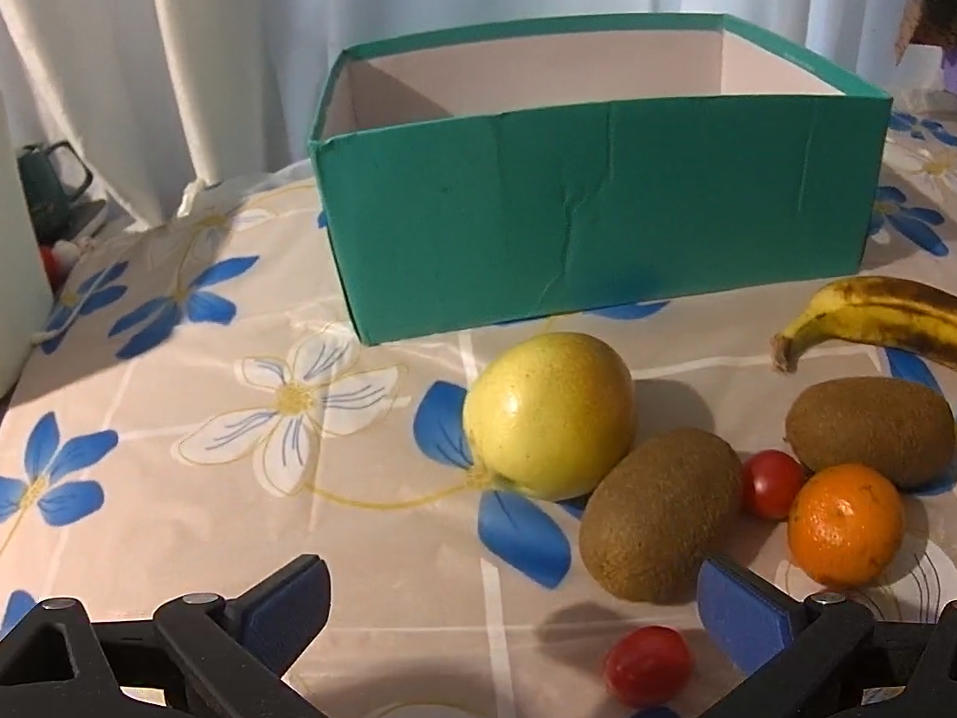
<question>If you rescaled a life-size picture of the teal-rimmed cardboard box at x=507, y=171 to the real size of the small red fruit at x=650, y=664, would it get smaller?</question>
<answer>yes</answer>
<question>If someone wrote a minus sign in front of their answer for the length of the small red fruit at x=650, y=664 minus the length of the teal-rimmed cardboard box at x=507, y=171, did they err?</question>
<answer>no</answer>
<question>Sorting the yellow pear and the small red fruit at x=650, y=664 by pixel row counted from the top, smallest first, which ends up first in the list: the yellow pear or the small red fruit at x=650, y=664?</question>
<answer>the yellow pear</answer>
